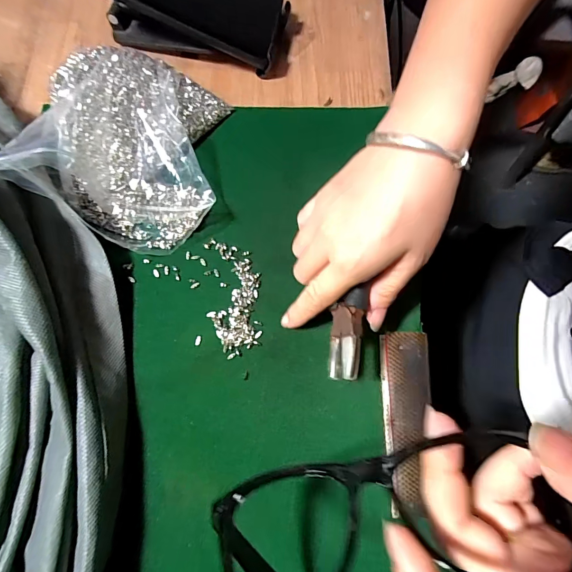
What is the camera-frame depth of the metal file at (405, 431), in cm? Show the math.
Edges: (406, 332), (416, 521)
Physical size parallel to the image plane ≈ 12.8 cm
Size in pixels = √((416 - 406)² + (521 - 332)²) = 189 px
Focal length ≈ 380 px
Depth = focal length × physical size / size in pixels = 380 × 12.8 / 189 = 25.7 cm
